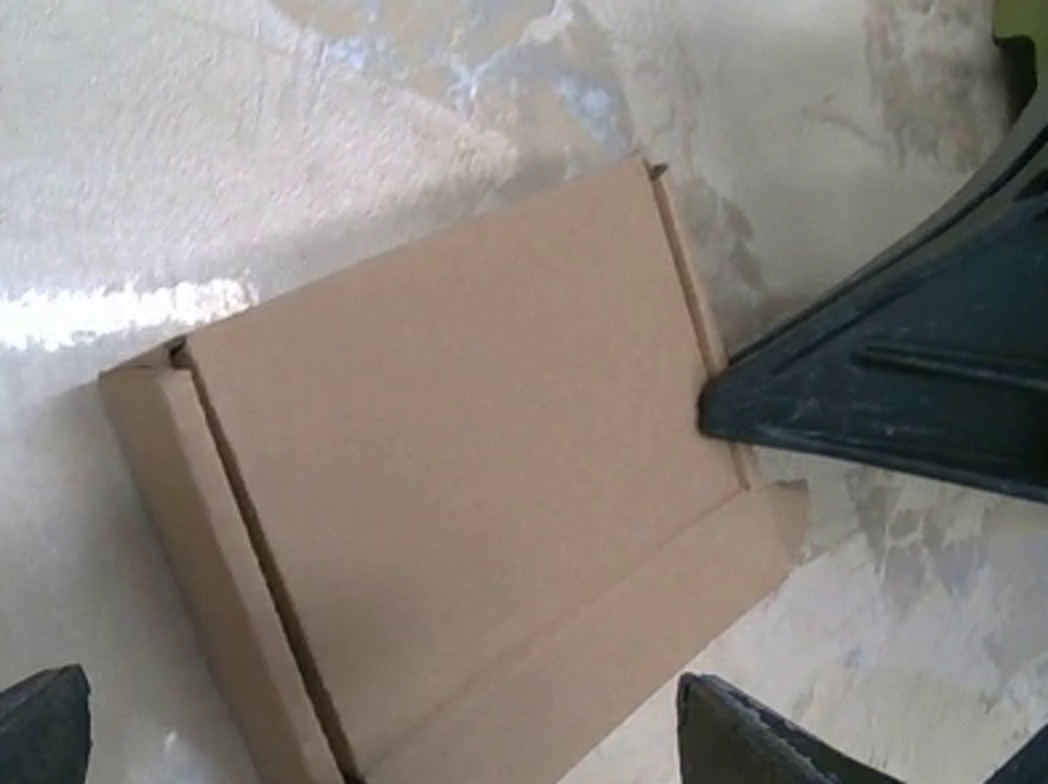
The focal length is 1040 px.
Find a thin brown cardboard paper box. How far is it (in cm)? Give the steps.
Pixel: (452, 518)
Opposite edges: (364, 262), (572, 764)
Apparent size = √((572 − 364)² + (764 − 262)²) = 543 px
True size ≈ 10.5 cm
Depth = focal length × true size ÷ apparent size = 1040 × 10.5 ÷ 543 = 20.1 cm
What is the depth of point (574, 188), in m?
0.21
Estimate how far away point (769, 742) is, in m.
0.11
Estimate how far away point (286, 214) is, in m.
0.20
